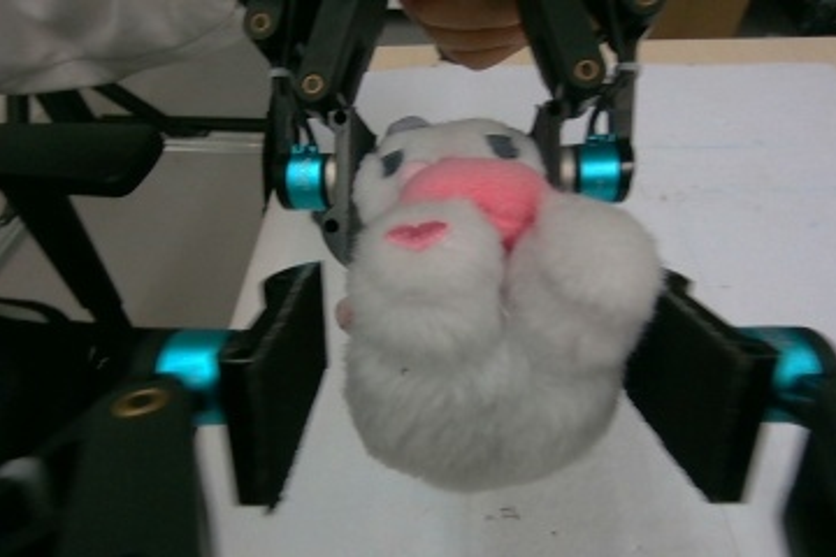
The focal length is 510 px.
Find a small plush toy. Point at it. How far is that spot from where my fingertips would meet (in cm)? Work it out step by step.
Where the fingertips would meet: at (455, 307), depth ≈ 11.2 cm
Small plush toy: at (507, 272), depth ≈ 7.0 cm
Ahead = object depth − fingertip depth = 7.0 − 11.2 = -4.2 cm
Right of the fingertips ≈ 0.4 cm
Down from the fingertips ≈ -0.7 cm
Distance = √(ahead² + right² + down²) = √((-4.2)² + 0.4² + (-0.7)²) = 4.3 cm
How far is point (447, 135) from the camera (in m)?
0.116
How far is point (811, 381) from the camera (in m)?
0.067
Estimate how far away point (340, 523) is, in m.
0.238
